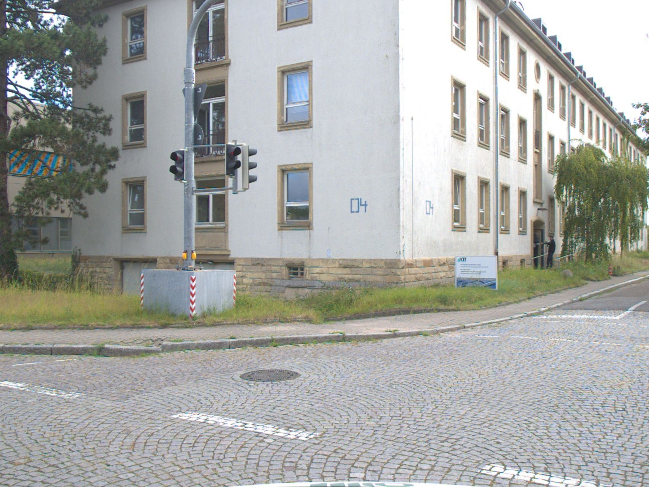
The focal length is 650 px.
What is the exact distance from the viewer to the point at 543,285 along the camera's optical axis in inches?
921

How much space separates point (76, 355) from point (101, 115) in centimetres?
1772

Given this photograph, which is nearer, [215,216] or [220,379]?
[220,379]

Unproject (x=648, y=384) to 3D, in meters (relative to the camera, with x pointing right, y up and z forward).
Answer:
(3.69, -1.52, 7.44)

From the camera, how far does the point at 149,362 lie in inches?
370

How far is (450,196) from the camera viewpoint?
82.2 feet

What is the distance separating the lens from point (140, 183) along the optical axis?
2807 centimetres

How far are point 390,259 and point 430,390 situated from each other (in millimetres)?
14453

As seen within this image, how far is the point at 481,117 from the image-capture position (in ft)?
95.3

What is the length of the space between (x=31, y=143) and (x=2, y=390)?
1709 centimetres

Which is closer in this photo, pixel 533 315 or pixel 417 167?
pixel 533 315

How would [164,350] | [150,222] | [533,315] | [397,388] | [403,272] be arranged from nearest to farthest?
[397,388]
[164,350]
[533,315]
[403,272]
[150,222]

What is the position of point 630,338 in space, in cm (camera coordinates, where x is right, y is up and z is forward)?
(534, -157, 1140)

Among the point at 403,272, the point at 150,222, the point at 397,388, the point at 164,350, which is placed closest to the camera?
the point at 397,388

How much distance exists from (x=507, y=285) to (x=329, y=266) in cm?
608

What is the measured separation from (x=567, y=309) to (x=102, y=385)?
13196 millimetres

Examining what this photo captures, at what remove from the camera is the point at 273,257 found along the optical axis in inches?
949

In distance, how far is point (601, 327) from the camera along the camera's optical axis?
1289 centimetres

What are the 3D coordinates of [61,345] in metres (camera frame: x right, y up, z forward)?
(-4.41, -1.63, 10.98)

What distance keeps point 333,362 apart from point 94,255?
23057 millimetres

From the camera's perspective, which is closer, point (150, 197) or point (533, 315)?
point (533, 315)

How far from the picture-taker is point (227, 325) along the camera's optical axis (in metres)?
12.9

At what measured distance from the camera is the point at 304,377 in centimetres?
789
